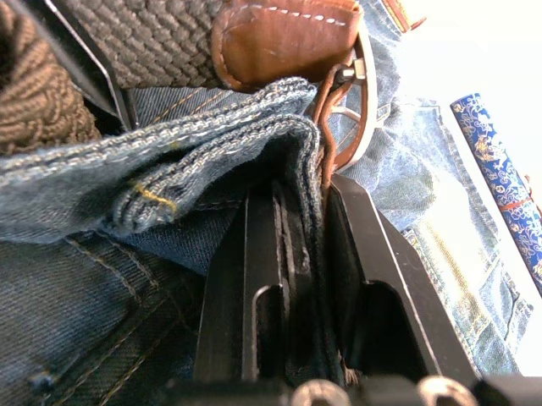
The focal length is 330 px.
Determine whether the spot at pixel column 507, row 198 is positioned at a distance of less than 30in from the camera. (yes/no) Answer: Yes
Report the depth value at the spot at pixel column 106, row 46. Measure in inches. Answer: Roughly 3.0in from the viewpoint.
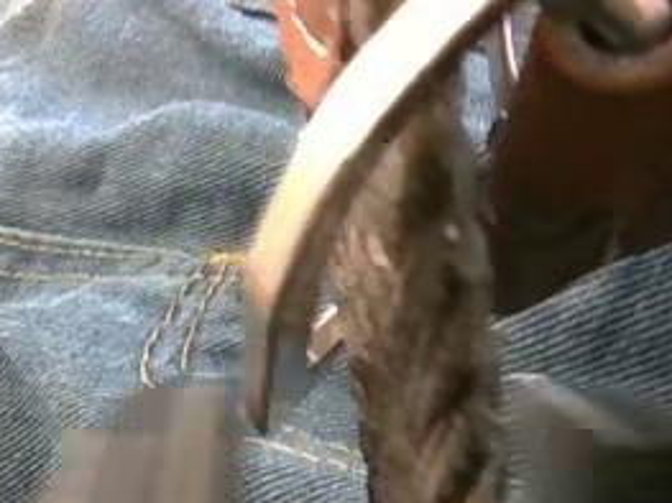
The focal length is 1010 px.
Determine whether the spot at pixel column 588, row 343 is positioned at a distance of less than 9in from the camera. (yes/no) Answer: Yes
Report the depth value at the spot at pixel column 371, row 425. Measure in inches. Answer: Roughly 2.8in from the viewpoint.
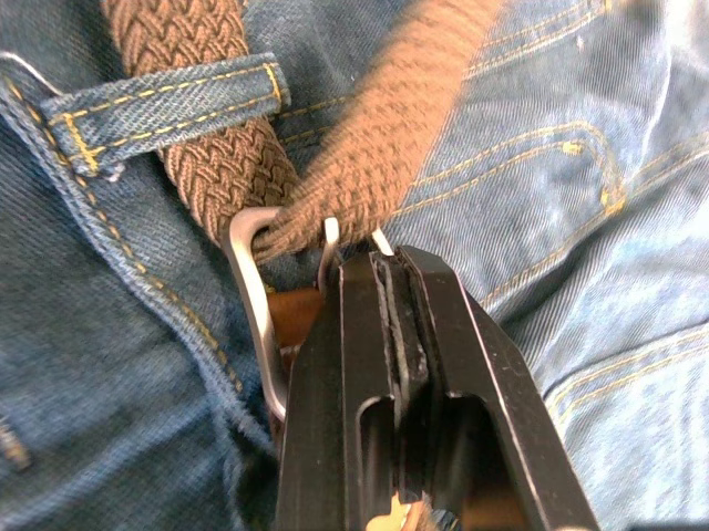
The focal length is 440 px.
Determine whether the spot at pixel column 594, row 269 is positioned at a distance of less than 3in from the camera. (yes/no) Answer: No
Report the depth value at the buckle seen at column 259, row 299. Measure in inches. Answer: Roughly 3.3in from the viewpoint.
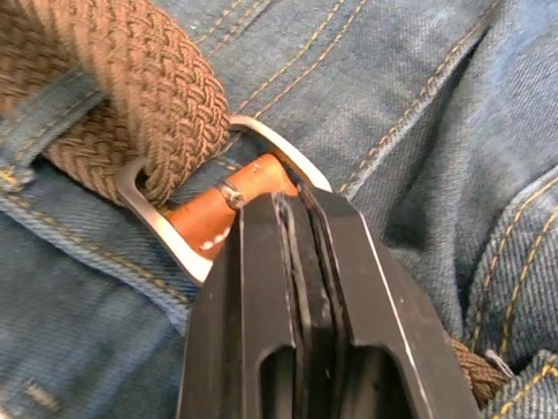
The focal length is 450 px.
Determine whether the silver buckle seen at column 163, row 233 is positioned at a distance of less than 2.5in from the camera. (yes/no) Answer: No
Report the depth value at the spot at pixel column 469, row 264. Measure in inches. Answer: Roughly 4.4in from the viewpoint.
